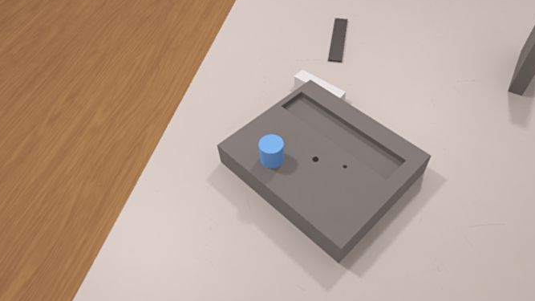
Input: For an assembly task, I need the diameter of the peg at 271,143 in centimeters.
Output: 2.3 centimetres
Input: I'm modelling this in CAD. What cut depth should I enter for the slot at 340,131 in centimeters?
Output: 0.7 centimetres
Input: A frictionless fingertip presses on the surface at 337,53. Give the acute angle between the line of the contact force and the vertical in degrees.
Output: 0°
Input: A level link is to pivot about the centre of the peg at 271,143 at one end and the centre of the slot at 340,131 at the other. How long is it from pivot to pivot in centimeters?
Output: 7.8 centimetres
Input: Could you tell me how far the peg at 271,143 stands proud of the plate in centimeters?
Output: 2.3 centimetres
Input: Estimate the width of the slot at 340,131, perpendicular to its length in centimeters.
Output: 3.3 centimetres
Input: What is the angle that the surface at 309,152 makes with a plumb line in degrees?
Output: 90°
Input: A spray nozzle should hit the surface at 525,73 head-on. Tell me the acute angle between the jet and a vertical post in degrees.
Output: 90°
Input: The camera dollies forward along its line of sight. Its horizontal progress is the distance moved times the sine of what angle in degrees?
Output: 39°
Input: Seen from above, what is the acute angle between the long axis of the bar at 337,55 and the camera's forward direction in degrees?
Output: 16°
